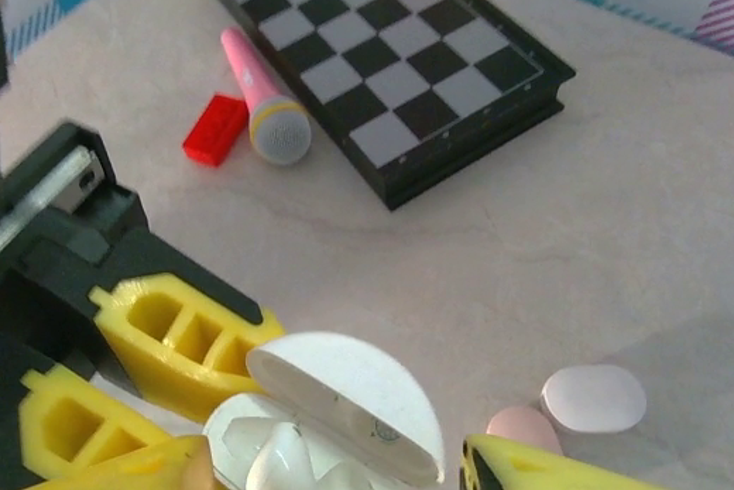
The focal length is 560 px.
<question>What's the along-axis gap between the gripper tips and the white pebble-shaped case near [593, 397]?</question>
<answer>7.8 in</answer>
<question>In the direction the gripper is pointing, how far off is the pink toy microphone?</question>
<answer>16.2 in</answer>
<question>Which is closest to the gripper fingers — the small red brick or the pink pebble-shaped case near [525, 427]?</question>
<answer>The pink pebble-shaped case</answer>
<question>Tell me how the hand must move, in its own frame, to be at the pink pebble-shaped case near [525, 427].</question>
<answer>Right: 4.7 in; down: 6.7 in; forward: 7.4 in</answer>
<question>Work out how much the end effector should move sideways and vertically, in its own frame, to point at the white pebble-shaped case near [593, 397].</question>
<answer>Right: 6.4 in; down: 6.1 in</answer>
